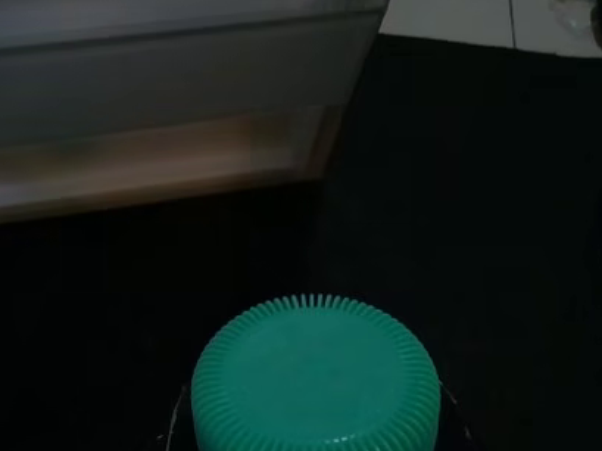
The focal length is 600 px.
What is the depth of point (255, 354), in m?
0.07
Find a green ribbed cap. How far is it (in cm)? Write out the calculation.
Location: (317, 389)
Opposite edges: (195, 425), (436, 425)
Apparent span = 436 - 195 = 241 px
True span ≈ 2.8 cm
Depth = focal length * true span / apparent span = 600 * 2.8 / 241 = 7.0 cm
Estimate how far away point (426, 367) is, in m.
0.07
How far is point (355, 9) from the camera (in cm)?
42.4
